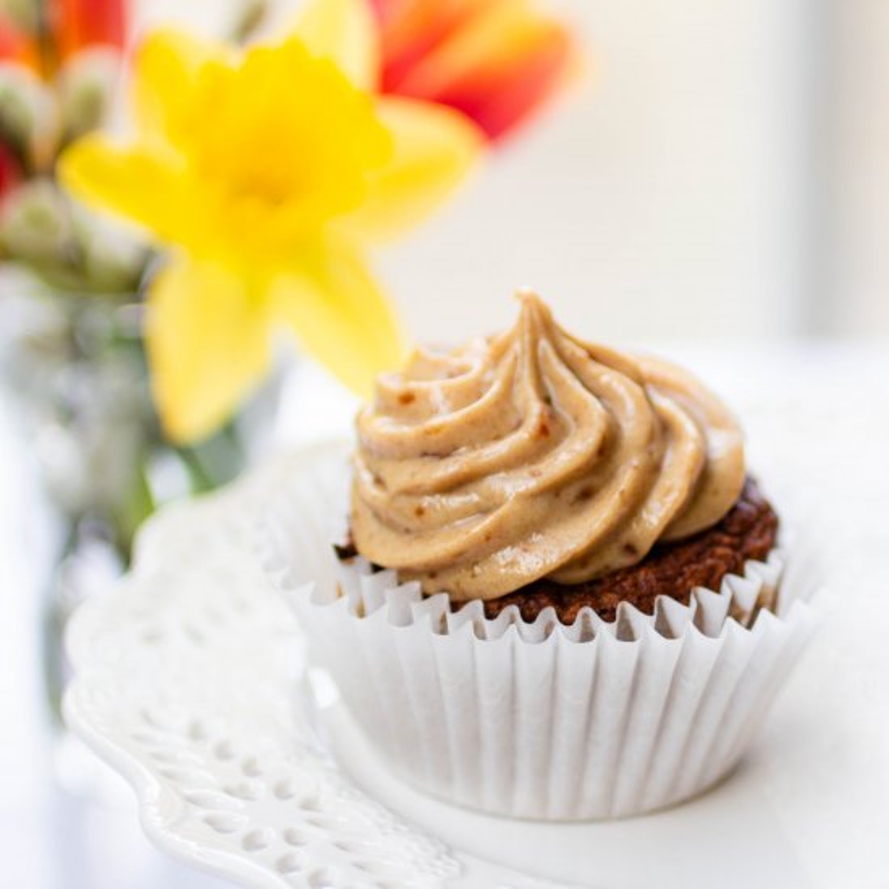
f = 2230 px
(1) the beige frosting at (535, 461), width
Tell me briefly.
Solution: Close to 5.5 cm.
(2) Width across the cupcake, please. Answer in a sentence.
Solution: It's about 7.0 cm across.
